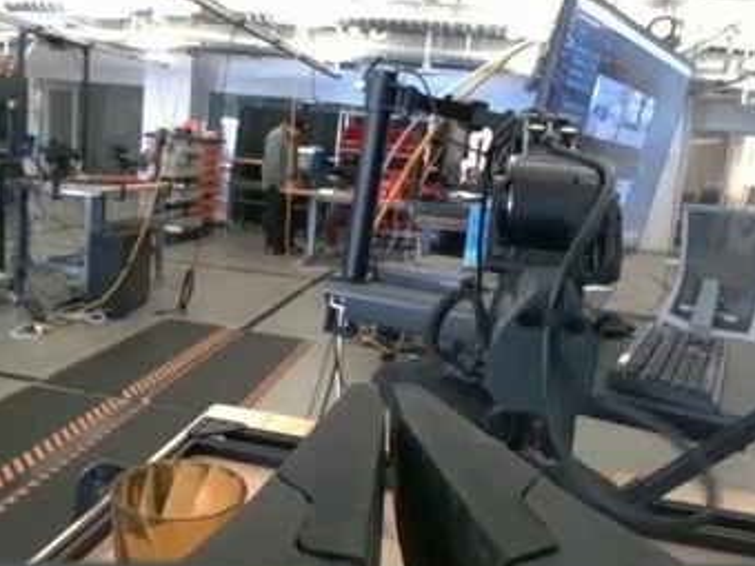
[request] To center the gripper on the cup, go left or right?
[reply] Left.
[request] What's the camera depth reading for the cup?
[reply] About 51.6 centimetres.
